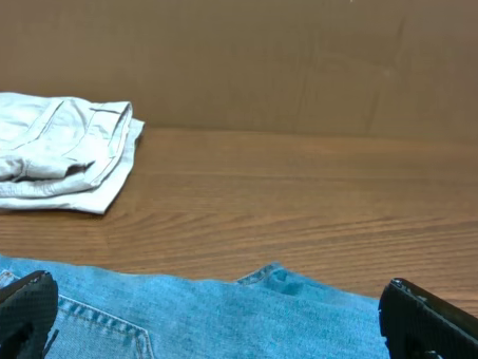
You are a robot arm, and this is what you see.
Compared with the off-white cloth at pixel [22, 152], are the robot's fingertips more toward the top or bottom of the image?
bottom

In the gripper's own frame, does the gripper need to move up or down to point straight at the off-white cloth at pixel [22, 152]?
down

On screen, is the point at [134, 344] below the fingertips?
yes

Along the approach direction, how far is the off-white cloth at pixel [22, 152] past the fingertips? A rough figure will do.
roughly 307mm

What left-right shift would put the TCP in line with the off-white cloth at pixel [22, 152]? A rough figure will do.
left 240mm

